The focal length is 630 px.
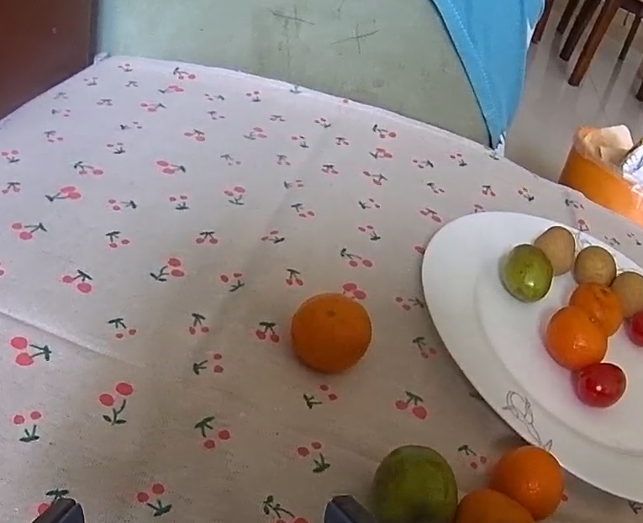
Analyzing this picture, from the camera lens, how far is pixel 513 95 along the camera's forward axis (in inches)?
17.60

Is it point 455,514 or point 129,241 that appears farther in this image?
point 129,241

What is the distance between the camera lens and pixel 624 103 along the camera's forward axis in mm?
2142

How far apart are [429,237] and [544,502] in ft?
0.593

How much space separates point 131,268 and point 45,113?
15.7 cm

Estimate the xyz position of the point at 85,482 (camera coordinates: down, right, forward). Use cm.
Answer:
(7.2, -7.7, 18.7)

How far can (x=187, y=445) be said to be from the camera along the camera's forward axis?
21.0 cm

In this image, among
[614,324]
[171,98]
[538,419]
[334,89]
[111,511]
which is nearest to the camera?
[111,511]

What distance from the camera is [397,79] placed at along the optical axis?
17.48 inches

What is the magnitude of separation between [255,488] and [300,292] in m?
0.107

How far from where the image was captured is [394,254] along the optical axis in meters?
0.339

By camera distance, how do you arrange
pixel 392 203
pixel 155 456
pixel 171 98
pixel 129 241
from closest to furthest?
1. pixel 155 456
2. pixel 129 241
3. pixel 392 203
4. pixel 171 98

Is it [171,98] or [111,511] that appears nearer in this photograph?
[111,511]

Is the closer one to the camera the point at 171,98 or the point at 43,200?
the point at 43,200

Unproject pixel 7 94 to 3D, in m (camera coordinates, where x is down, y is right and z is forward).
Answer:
(-0.113, -0.193, 0.354)

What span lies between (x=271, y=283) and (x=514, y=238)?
0.164 metres

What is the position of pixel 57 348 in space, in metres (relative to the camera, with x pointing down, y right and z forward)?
(0.032, -0.101, 0.226)

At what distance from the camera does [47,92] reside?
387 mm

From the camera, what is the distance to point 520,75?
438 mm

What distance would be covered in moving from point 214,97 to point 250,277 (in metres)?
0.196

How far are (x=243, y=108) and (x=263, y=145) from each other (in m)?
0.056

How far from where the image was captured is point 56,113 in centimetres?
36.3

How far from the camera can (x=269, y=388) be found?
0.790 feet
